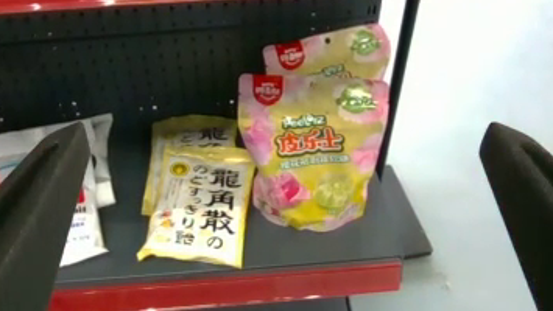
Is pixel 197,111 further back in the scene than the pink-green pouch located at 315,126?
Yep.

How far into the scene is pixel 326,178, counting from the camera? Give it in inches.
~24.9 inches.

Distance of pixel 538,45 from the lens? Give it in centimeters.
~189.7 centimeters.

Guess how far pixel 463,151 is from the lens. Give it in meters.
~1.532 meters.

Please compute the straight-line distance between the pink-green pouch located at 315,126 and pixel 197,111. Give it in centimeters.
~27.9 centimeters.

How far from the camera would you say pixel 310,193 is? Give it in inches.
~25.3 inches.

